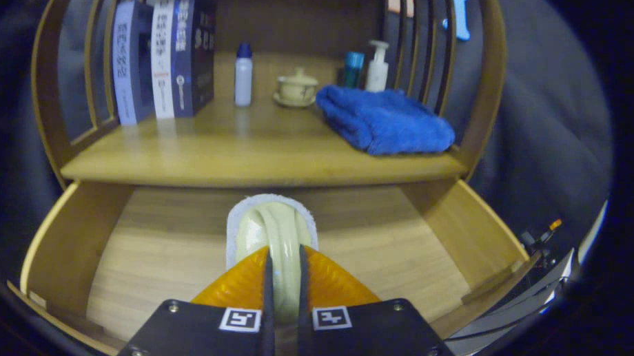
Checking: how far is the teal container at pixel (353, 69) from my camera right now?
0.410 m
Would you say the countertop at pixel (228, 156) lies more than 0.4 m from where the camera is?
No
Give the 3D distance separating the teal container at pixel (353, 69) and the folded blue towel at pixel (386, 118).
0.232 m
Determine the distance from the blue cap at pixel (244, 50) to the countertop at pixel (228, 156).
0.250 m
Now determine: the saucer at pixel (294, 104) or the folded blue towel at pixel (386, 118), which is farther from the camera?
The saucer
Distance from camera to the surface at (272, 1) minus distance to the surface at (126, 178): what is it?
0.172 m
